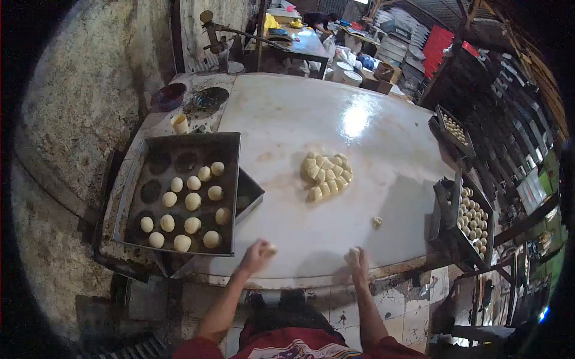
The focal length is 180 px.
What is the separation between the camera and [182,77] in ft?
3.084

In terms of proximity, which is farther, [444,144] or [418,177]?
[444,144]

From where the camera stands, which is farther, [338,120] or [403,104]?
[403,104]

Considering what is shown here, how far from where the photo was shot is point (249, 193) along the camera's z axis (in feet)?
1.927

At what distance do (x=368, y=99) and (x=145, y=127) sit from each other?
4.615 feet

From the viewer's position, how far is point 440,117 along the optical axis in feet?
3.339

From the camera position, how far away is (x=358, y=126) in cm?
94.1

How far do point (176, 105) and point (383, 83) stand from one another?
2.952 metres

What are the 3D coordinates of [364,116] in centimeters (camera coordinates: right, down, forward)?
(43.0, -40.1, 99.2)

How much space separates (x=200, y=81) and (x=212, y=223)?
96.7cm

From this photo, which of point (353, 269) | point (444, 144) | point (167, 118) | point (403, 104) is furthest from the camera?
point (403, 104)

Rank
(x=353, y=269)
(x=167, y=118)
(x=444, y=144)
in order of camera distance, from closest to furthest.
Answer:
1. (x=353, y=269)
2. (x=167, y=118)
3. (x=444, y=144)

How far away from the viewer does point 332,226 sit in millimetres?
614

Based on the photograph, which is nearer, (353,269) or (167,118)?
(353,269)

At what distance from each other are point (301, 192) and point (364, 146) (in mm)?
454

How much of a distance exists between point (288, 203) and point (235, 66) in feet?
4.075

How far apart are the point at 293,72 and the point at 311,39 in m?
0.732

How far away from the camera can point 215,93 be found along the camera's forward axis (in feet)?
2.872

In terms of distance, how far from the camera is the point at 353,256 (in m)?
0.512

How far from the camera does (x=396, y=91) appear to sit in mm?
3359

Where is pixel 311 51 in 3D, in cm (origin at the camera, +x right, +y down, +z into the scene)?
(23.3, -159.9, 179.3)

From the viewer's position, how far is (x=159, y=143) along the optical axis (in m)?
0.565

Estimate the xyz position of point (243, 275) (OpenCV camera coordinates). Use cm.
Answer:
(-13.2, 24.8, 43.9)
